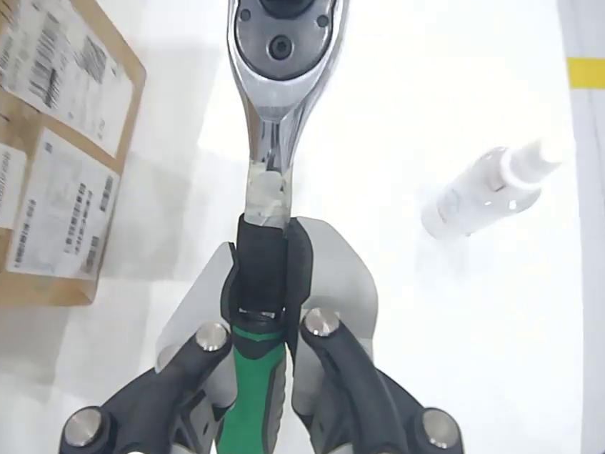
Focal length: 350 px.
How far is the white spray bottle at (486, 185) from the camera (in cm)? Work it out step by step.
Actual size ≈ 3.8 cm
Edge pixels: (469, 166), (512, 215)
Apparent size = √((512 − 469)² + (215 − 166)²) = 65 px
Distance from the camera = focal length × actual size ÷ apparent size = 350 × 3.8 ÷ 65 = 20.5 cm
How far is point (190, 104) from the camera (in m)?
0.33
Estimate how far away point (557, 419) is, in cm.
24.9
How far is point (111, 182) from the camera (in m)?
0.31
